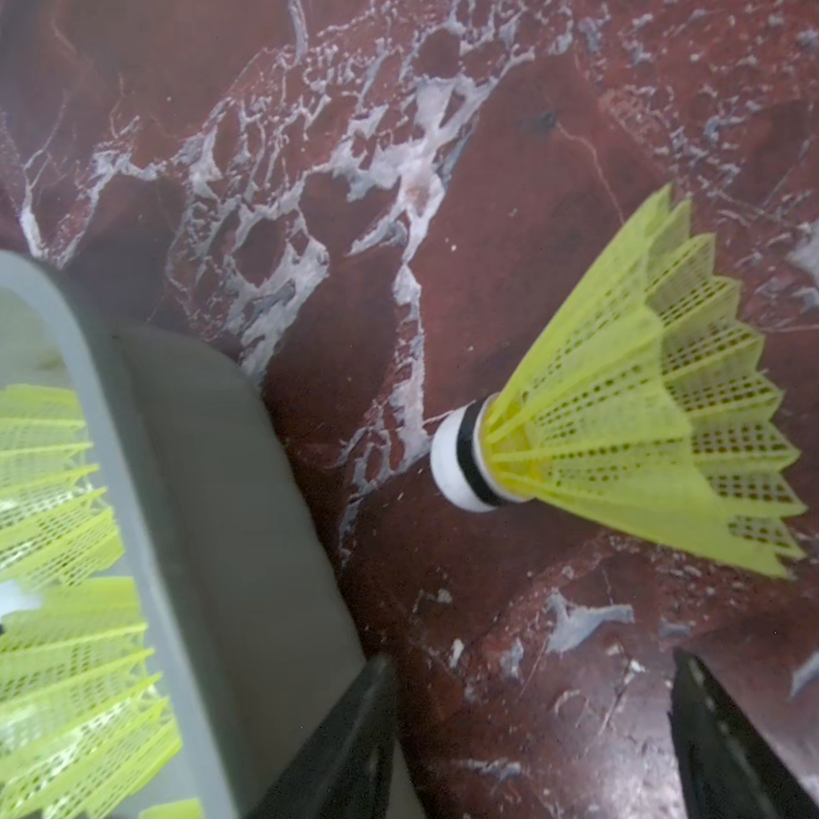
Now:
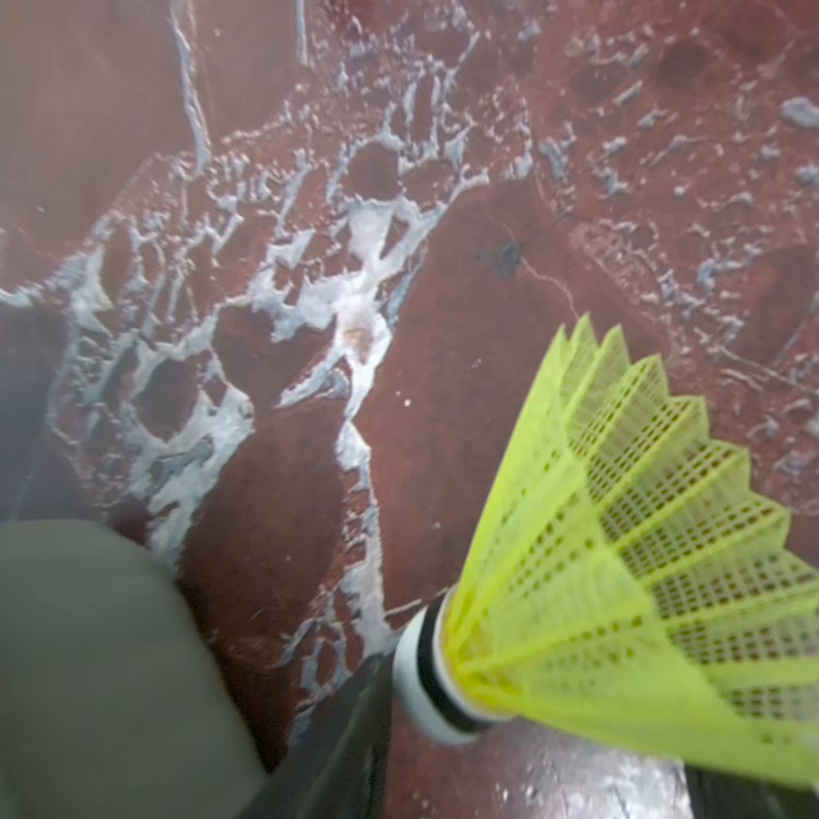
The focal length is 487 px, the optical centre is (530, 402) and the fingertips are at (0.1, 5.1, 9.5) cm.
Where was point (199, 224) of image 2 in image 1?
[295, 105]
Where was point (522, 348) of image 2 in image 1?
[551, 198]
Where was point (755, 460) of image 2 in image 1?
[741, 288]
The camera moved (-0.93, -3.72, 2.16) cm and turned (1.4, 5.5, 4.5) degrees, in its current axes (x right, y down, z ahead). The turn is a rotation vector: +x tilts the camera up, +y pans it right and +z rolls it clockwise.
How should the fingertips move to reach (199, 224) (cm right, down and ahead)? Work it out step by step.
Match in image 1: (295, 105)
Lens distortion: small, but non-square pixels can throw off triangulation
Depth ≈ 14.2 cm
Right of the camera ≈ -9.7 cm
Down from the camera ≈ -4.9 cm
From the fingertips = (right, down, depth) - fingertips = (-9.7, -4.9, 14.2) - (0.1, 5.1, 9.5) = (-9.8, -10.0, 4.7) cm
Between the fingers? no
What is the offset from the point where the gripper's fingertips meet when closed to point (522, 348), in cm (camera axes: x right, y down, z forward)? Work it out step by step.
Match in image 1: (551, 198)
Lens distortion: small, but non-square pixels can throw off triangulation
Depth ≈ 11.3 cm
Right of the camera = (x - centre x) · depth / focal length = (522 - 530) · 11.3 / 487 = -0.2 cm
Down from the camera = (y - centre y) · depth / focal length = (348 - 402) · 11.3 / 487 = -1.3 cm
From the fingertips = (right, down, depth) - fingertips = (-0.2, -1.3, 11.3) - (0.1, 5.1, 9.5) = (-0.3, -6.4, 1.8) cm
Between the fingers? no
